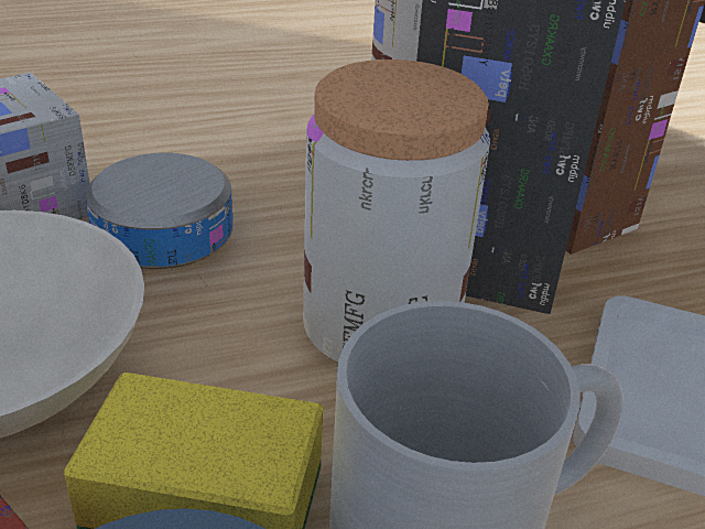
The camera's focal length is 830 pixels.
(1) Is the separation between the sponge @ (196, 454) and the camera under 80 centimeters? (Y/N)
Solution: Y.
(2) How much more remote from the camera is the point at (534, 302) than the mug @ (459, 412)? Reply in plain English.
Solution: It's 12.6 centimeters farther away.
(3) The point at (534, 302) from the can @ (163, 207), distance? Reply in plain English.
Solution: Straight line: 21.6 centimeters.
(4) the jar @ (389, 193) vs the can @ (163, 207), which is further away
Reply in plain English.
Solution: The can is more distant.
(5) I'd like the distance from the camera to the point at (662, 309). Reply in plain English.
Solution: Somewhere near 45.7 centimeters.
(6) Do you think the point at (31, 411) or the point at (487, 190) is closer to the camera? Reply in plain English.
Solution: That's the point at (31, 411).
